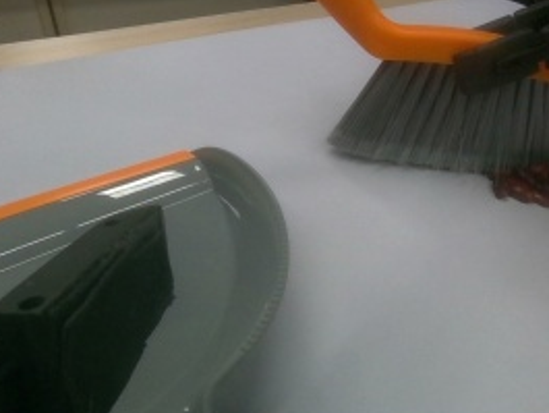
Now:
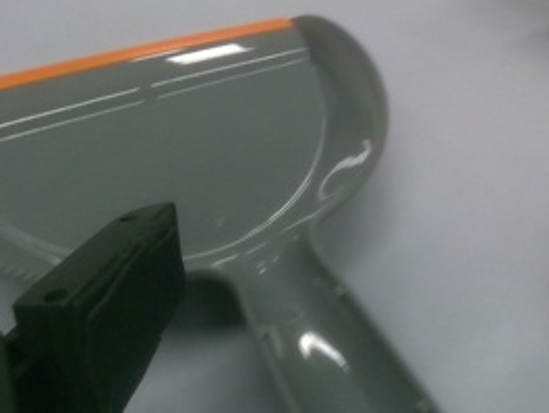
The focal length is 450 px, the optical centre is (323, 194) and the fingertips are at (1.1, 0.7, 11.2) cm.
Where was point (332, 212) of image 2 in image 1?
[236, 366]
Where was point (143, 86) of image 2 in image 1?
[70, 227]
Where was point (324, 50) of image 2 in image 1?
[225, 174]
